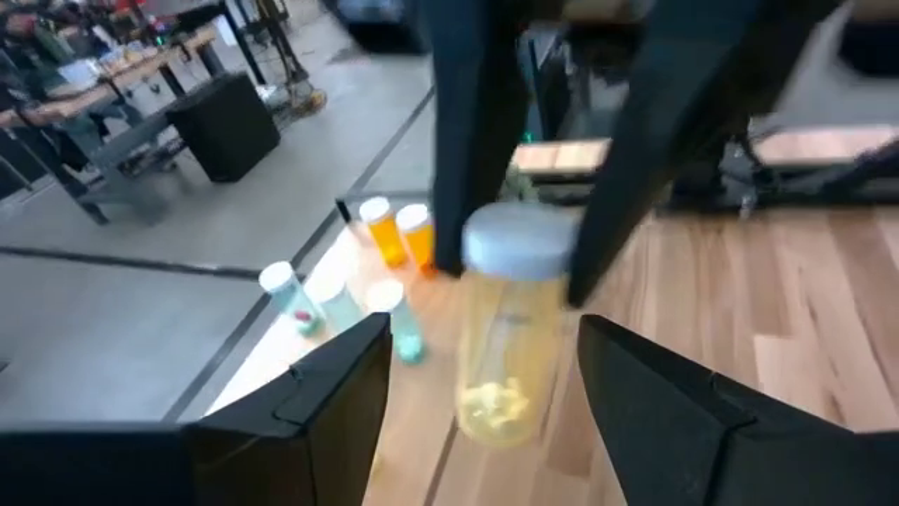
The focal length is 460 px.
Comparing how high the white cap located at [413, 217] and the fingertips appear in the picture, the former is higher.
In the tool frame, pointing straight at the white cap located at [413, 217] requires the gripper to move down.
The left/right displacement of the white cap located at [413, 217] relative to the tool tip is 4 cm left.
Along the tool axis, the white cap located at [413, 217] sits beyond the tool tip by 26 cm.
